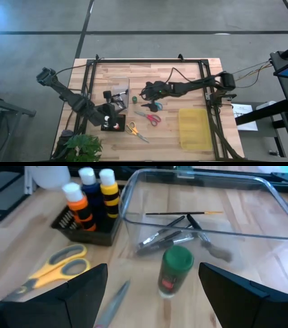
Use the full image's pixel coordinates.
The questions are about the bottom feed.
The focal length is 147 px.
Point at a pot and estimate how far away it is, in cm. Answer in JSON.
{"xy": [176, 268], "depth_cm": 15.0}
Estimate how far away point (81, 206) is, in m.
0.26
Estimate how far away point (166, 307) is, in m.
0.22
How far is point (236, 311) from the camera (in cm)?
7.1
